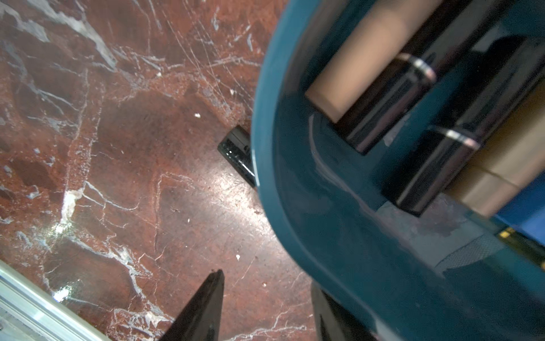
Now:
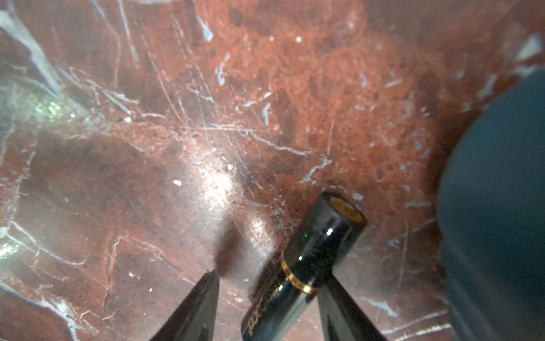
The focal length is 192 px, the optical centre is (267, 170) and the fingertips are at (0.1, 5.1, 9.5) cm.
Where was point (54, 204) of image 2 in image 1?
[114, 158]
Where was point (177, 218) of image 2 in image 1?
[200, 146]
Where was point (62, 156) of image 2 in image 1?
[118, 116]
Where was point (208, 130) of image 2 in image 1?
[213, 66]
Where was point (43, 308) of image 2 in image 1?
[110, 259]
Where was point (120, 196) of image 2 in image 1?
[159, 138]
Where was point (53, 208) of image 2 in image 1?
[114, 162]
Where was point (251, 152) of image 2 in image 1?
[245, 75]
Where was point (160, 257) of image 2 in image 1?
[192, 186]
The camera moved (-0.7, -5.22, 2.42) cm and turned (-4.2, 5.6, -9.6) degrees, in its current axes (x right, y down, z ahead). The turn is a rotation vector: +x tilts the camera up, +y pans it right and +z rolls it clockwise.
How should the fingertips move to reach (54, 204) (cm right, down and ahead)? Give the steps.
Match in image 1: (114, 158)
Lens distortion: small
Corrected for the turn = (114, 158) rotated by (4.2, -5.6, 9.6) degrees = (84, 112)
Disparity in y = 112 − 204 = -92 px
Pixels from centre = 112 − 170 = -58 px
Depth = (focal length × move down − pixels from centre × move ahead) ÷ disparity = (192 × (-5.22) − (-58) × 2.42) ÷ (-92) = (-1002.24 − (-140.36)) ÷ (-92) = -861.88 ÷ (-92) = 9.4 cm
Right of the camera ≈ -10.5 cm
Down from the camera ≈ 1.5 cm
From the fingertips = (right, down, depth) − fingertips = (-10.5, 1.5, 9.4) − (0.1, 5.1, 9.5) = (-10.6, -3.6, -0.1) cm
Between the fingers? no
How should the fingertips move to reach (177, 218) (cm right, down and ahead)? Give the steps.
Match in image 1: (200, 146)
Lens distortion: small
Corrected for the turn = (200, 146) rotated by (4.2, -5.6, 9.6) degrees = (184, 117)
Disparity in y = 117 − 218 = -101 px
Pixels from centre = 117 − 170 = -53 px
Depth = (focal length × move down − pixels from centre × move ahead) ÷ disparity = (192 × (-5.22) − (-53) × 2.42) ÷ (-101) = (-1002.24 − (-128.26)) ÷ (-101) = -873.98 ÷ (-101) = 8.7 cm
Right of the camera ≈ -4.0 cm
Down from the camera ≈ 2.0 cm
From the fingertips = (right, down, depth) − fingertips = (-4.0, 2.0, 8.7) − (0.1, 5.1, 9.5) = (-4.1, -3.1, -0.8) cm
Between the fingers? no
